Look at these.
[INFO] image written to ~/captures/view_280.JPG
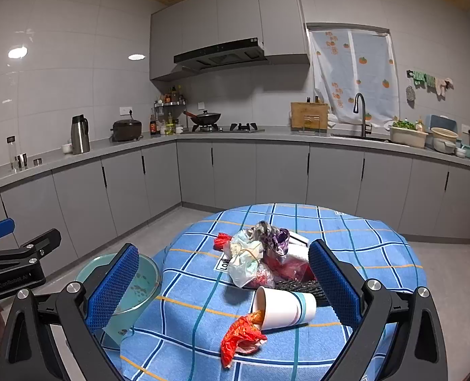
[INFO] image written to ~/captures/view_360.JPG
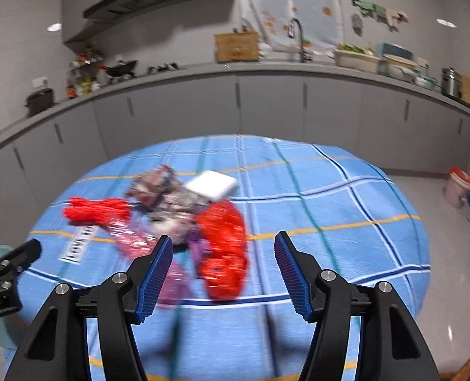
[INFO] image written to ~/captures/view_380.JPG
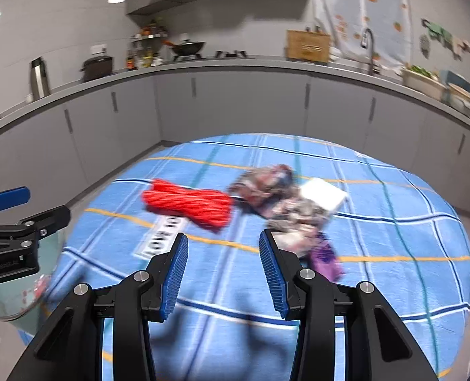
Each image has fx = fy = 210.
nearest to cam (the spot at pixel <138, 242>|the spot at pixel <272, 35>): the spot at pixel <138, 242>
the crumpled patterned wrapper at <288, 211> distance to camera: 0.2 m
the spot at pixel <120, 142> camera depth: 1.4 m
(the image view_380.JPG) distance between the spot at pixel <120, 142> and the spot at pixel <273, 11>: 1.7 m
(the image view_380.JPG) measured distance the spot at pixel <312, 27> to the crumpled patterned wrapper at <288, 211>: 1.8 m
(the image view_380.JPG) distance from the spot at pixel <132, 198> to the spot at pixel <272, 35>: 1.8 m
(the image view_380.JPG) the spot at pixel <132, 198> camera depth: 0.3 m
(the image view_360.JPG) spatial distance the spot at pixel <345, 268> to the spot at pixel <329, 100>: 1.3 m
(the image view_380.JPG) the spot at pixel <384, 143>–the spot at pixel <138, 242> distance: 1.4 m
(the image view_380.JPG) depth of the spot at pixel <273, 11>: 1.3 m
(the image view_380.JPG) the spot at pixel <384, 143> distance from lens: 1.1 m
